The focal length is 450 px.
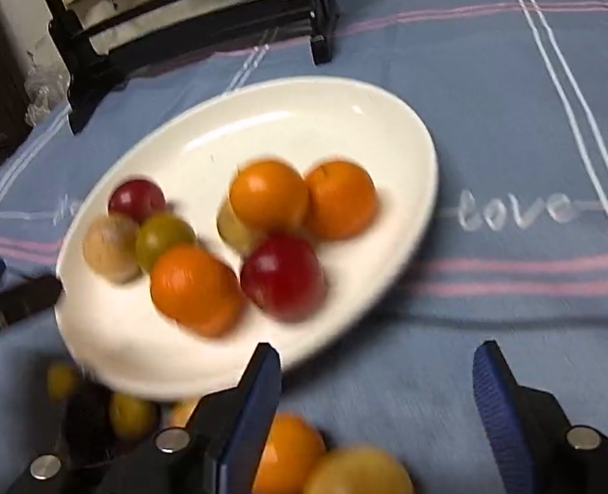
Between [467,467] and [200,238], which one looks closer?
[467,467]

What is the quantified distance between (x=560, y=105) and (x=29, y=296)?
0.33m

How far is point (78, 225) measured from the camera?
0.31 m

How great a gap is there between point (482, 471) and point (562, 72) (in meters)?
0.29

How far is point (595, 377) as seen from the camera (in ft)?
0.51

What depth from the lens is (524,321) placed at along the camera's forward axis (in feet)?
0.60

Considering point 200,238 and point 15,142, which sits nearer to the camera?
point 200,238

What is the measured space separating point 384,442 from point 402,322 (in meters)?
0.06

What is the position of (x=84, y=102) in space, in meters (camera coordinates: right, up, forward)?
(-0.305, 0.191, 0.543)

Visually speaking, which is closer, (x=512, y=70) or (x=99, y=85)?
(x=512, y=70)

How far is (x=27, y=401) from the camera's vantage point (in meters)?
0.25

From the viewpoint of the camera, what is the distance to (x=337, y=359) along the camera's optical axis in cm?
20.7

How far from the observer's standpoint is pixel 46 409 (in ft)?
0.80

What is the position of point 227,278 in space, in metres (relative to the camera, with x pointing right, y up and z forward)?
(-0.038, -0.015, 0.219)

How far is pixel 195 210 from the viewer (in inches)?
12.29

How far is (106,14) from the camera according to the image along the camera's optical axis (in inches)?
47.08

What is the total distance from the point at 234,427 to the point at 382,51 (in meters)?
0.39
